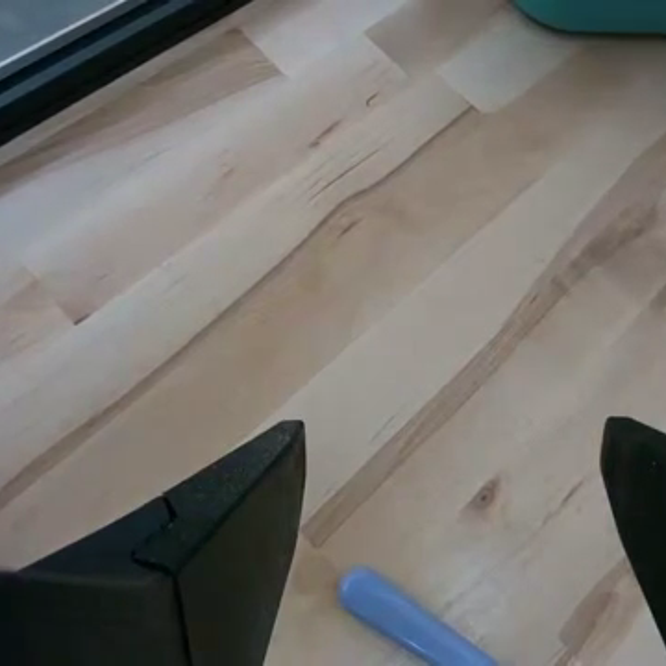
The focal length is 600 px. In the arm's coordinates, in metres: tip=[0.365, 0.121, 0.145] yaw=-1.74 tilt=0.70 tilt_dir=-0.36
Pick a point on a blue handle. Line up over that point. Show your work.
Blue handle: pixel (372, 598)
Going straight down, the gripper lands at: (367, 505)
Error right in the image ≈ 0.001 m
Error up in the image ≈ -0.036 m
Image right, in the arm's axes = (cos(yaw), sin(yaw)) = (cos(-1.74), sin(-1.74)) = (-0.168, -0.986)
Image up, in the arm's axes = (-sin(yaw), cos(yaw)) = (0.986, -0.168)
Move = error right * image right + error up * image up = 0.001 * (-0.168, -0.986) + (-0.036) * (0.986, -0.168) = (-0.036, 0.005) m
Target = tip + move = (0.365, 0.121) + (-0.036, 0.005) = (0.329, 0.126) m
Length of the move = sqrt((-0.036)^2 + 0.005^2) = 0.036 m
Lined up to begin with (within 0.02 m)? 0.036 >= 0.02, so no
